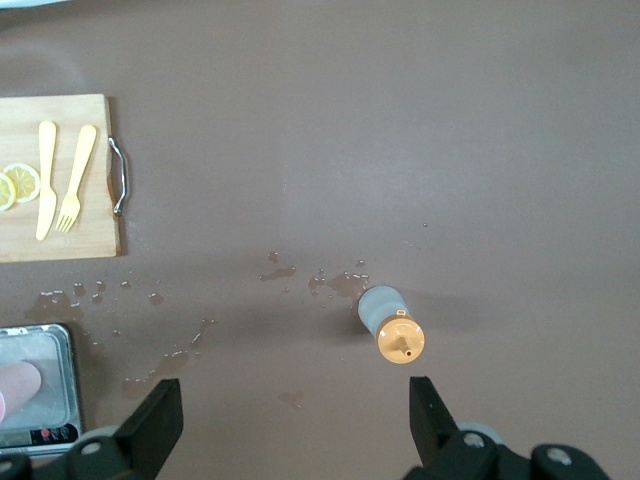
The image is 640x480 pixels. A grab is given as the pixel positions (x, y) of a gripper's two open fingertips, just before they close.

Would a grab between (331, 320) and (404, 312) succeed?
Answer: No

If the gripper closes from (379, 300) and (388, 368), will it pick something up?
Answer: Yes

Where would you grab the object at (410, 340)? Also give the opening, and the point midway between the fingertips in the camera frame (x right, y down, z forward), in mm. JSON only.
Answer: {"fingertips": [[368, 346], [421, 314]], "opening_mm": 74, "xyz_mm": [87, 106, 463]}

